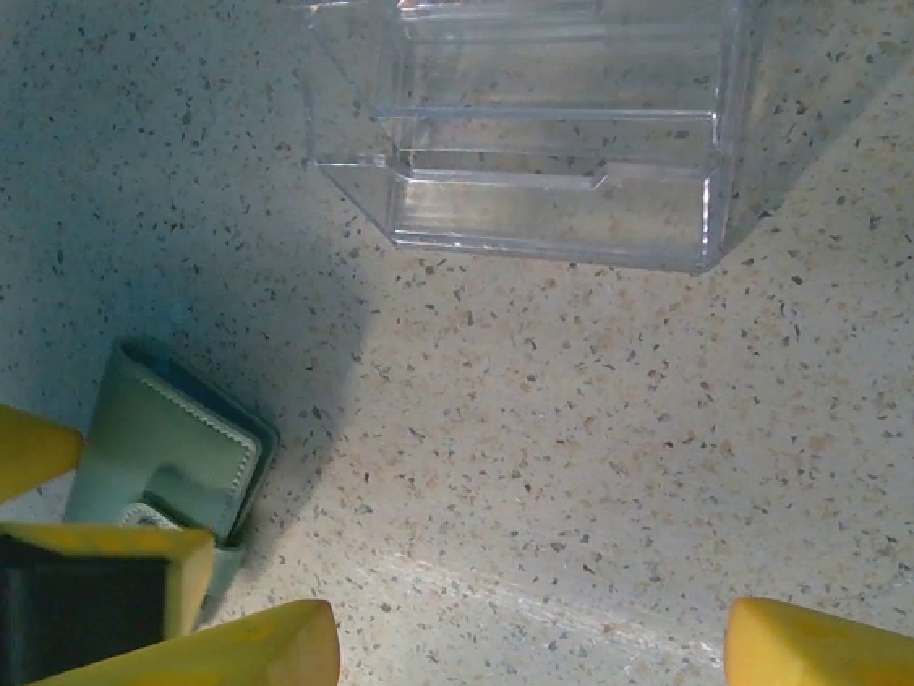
Q: side-to-side offset of the card holder at (179, 454) from fingertips
(in centimeters) Roughly is fine.
A: 13 centimetres left
Q: Still short of the card holder at (179, 454) after the jaws advance 30 centimetres straight ahead? Reply YES or NO.
A: NO
